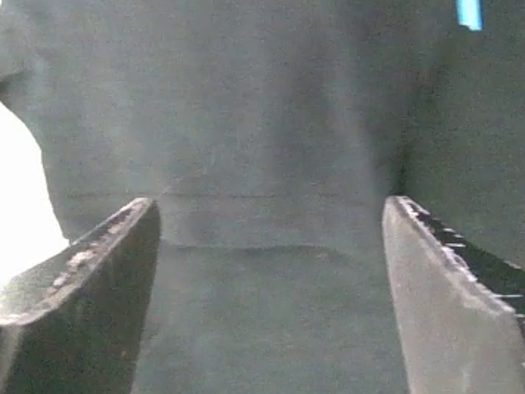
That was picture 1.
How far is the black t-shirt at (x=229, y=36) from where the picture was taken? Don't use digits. Eight inches
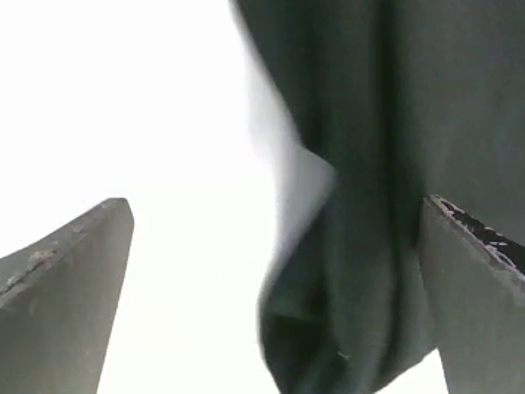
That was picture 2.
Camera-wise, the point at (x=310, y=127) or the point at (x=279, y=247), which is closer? The point at (x=310, y=127)
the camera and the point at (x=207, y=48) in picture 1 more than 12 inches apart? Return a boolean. False
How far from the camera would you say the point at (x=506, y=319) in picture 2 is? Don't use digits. Four inches
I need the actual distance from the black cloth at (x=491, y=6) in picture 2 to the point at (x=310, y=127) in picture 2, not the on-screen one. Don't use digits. Three inches
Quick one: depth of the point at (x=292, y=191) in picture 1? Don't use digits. Eight inches
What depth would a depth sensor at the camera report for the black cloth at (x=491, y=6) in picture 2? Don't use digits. Seven inches
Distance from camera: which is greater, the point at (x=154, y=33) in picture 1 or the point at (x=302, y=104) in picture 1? The point at (x=154, y=33) in picture 1
